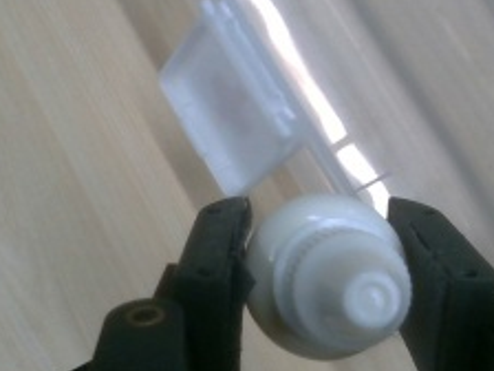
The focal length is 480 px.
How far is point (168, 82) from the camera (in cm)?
22.2
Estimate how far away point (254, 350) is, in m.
0.260
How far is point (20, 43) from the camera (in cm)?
27.5
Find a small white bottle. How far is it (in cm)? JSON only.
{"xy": [331, 279], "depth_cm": 7.4}
